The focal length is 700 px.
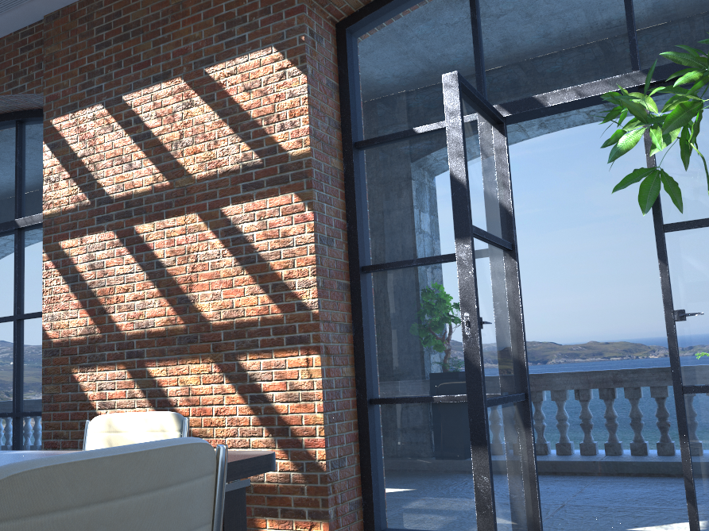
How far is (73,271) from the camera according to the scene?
5143 mm

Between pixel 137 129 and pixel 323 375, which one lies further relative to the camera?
pixel 137 129

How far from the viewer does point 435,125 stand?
4.34 m

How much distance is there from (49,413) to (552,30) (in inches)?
168

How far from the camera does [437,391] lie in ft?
13.7

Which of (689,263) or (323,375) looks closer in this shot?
(689,263)

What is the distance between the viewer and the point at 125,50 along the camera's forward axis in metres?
5.13

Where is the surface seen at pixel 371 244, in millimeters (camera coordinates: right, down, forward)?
(109, -132, 4513)

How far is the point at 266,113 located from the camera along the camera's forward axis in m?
4.43

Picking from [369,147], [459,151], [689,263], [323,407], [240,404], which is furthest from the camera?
[369,147]

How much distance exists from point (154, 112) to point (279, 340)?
1926 millimetres

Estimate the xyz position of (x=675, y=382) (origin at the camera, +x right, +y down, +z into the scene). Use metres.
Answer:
(1.61, 0.59, 3.54)

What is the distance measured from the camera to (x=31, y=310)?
239 inches

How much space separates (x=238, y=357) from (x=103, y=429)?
153 centimetres

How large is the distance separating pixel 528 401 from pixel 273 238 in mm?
1768

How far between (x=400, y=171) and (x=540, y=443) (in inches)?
156

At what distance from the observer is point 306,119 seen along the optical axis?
428 cm

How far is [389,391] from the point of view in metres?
4.34

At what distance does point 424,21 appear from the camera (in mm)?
4506

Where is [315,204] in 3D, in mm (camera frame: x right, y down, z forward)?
(-235, -365, 4208)

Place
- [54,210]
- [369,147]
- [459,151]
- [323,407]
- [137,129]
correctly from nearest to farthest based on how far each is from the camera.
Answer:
[459,151] < [323,407] < [369,147] < [137,129] < [54,210]

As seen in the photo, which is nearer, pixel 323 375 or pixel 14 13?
pixel 323 375

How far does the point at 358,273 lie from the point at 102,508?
3.39m
